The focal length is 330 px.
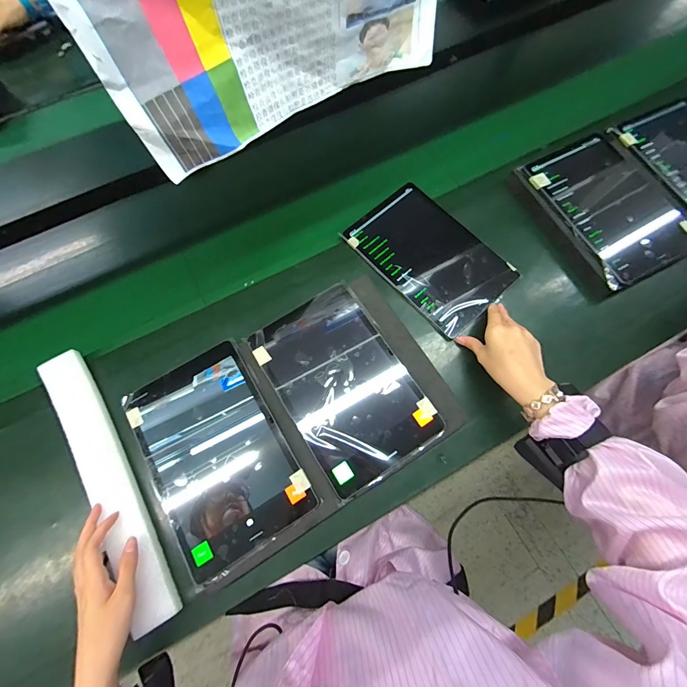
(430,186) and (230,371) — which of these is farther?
(430,186)

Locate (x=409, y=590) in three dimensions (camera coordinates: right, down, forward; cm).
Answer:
(6.2, 23.0, 31.2)

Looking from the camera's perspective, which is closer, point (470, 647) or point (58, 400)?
point (470, 647)

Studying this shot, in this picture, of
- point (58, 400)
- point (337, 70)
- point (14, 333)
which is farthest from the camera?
point (14, 333)

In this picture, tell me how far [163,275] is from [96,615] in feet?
1.507

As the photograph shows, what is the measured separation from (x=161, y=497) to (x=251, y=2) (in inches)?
19.97

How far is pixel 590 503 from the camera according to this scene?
0.328 m

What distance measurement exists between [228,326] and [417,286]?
1.030 feet

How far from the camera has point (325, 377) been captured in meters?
0.458

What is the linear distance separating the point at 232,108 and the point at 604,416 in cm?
87.5

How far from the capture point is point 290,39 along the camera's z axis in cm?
27.5

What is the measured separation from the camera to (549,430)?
36.4 centimetres

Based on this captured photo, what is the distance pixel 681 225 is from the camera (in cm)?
56.2

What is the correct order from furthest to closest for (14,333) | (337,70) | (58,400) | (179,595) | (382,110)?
1. (382,110)
2. (14,333)
3. (58,400)
4. (179,595)
5. (337,70)

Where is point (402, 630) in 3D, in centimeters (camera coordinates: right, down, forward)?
(4.8, 23.7, 27.7)

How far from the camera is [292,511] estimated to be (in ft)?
1.330

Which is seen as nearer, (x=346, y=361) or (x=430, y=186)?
(x=346, y=361)

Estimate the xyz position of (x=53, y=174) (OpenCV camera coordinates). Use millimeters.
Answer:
(-598, -347, 658)

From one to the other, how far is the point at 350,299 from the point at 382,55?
284 millimetres

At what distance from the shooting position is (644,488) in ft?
1.038

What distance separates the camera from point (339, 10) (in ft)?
0.890

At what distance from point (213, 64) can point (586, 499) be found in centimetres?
51.7

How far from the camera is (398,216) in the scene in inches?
22.95
